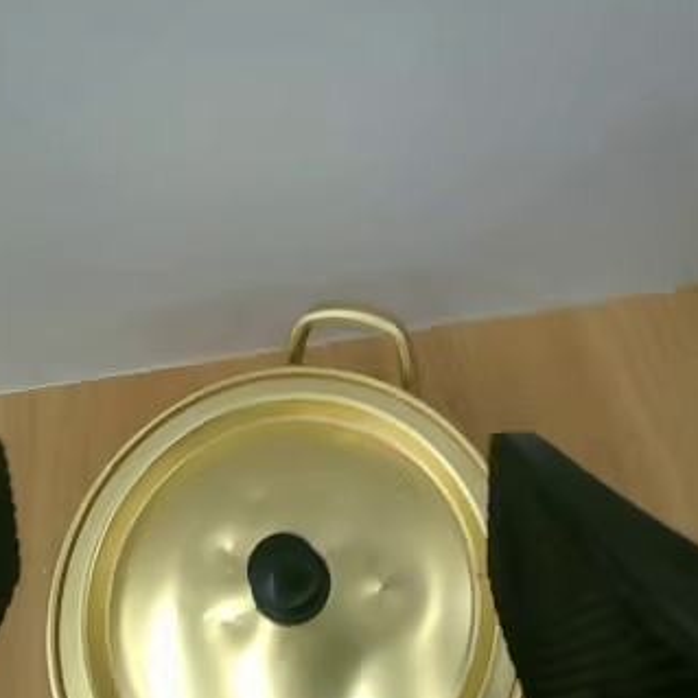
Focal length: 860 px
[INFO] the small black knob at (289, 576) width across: 0.031 m
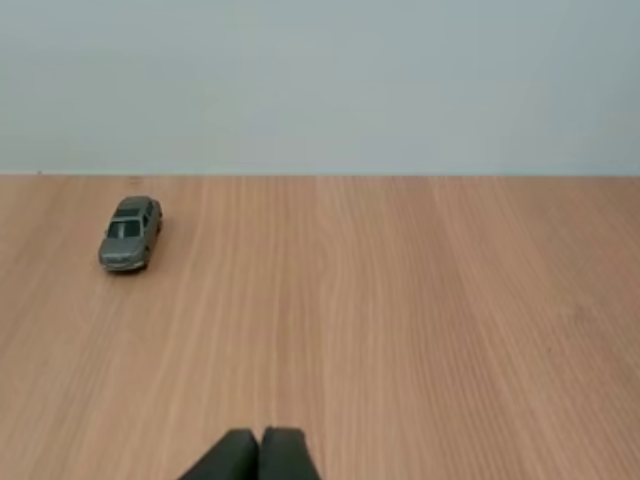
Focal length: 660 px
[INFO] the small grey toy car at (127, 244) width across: 0.028 m
